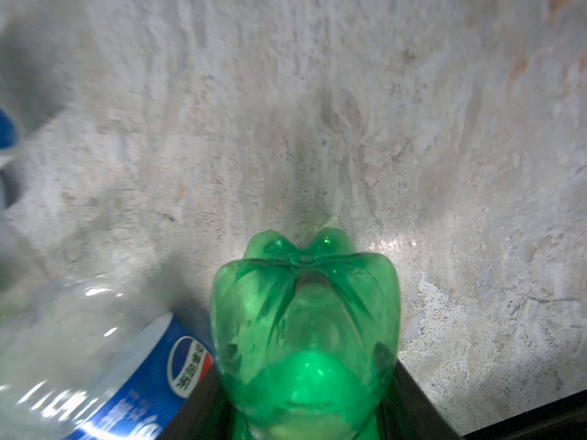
- camera to the point at (497, 349) distance pls
A rough figure will do.
- Maybe 15 centimeters.
- Can you tell if the point at (105, 263) is closer to the camera than the point at (134, 26)?
- no
- Give me the range from the camera to the point at (281, 162). A rough figure will do.
- It's about 13 centimeters away.
- what is distance of the point at (298, 162) to the camera
A rough figure will do.
- 13 centimeters from the camera.
- What's the z-distance of the point at (582, 308) from the camera? A rough figure will do.
- It's about 14 centimeters away.
- Say the depth of the point at (411, 325). A rough figure will do.
- It's roughly 15 centimeters from the lens.
- The point at (582, 308) and the point at (105, 263): distance? A rough figure will do.
- Roughly 28 centimeters in a straight line.
